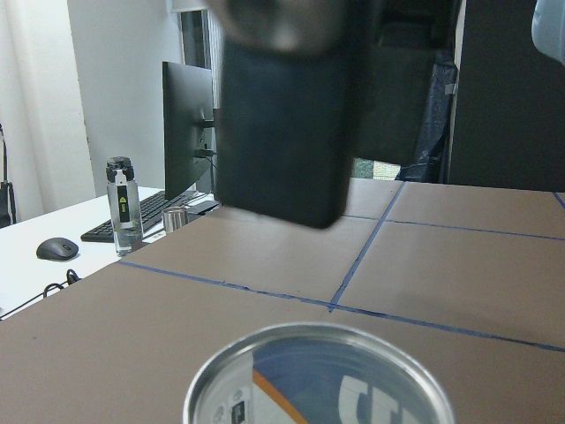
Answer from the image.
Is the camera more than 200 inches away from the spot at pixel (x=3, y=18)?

Nope.

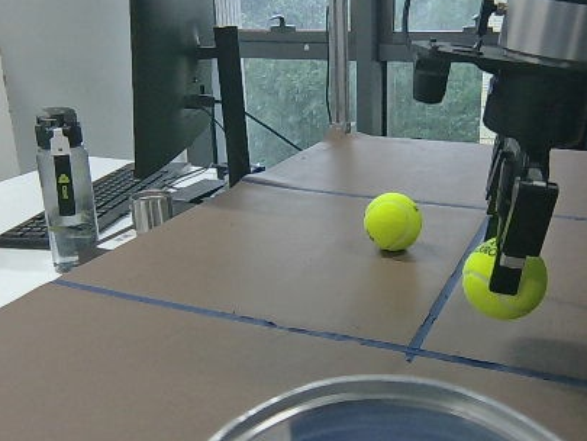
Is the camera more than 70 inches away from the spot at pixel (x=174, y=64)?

Nope.

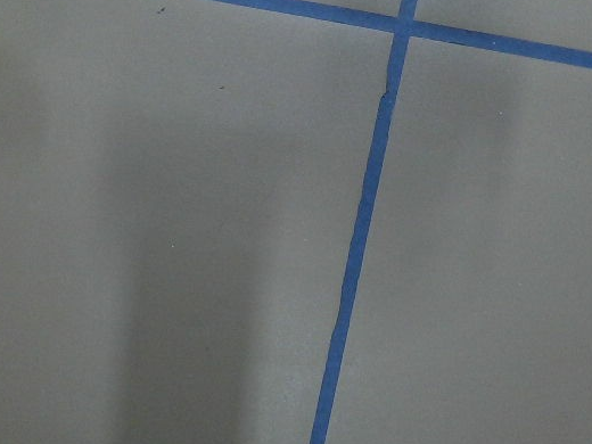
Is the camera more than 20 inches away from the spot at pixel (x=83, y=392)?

Nope.

